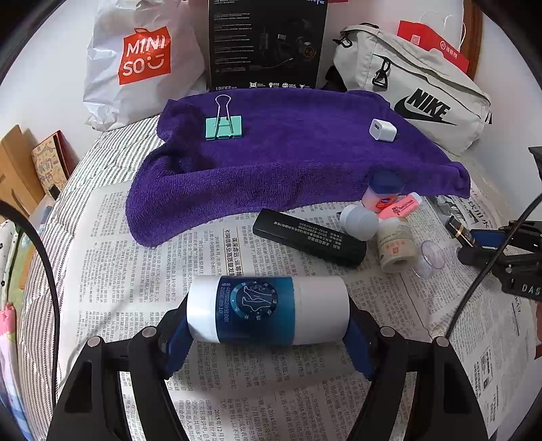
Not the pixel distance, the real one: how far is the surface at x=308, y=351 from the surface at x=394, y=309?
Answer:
Measured point to point, the surface at x=308, y=351 and the surface at x=394, y=309 are 2.6 in apart.
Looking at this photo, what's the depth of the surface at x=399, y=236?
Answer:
Seen from the camera, the surface at x=399, y=236 lies at a depth of 4.7 in.
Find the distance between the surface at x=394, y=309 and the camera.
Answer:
From where the picture was taken, the surface at x=394, y=309 is about 4.5 in away.
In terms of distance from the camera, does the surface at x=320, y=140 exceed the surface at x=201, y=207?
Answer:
Yes
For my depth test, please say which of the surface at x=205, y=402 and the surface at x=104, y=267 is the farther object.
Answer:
Ranking the surface at x=205, y=402 and the surface at x=104, y=267 by depth, the farther comes out as the surface at x=104, y=267.
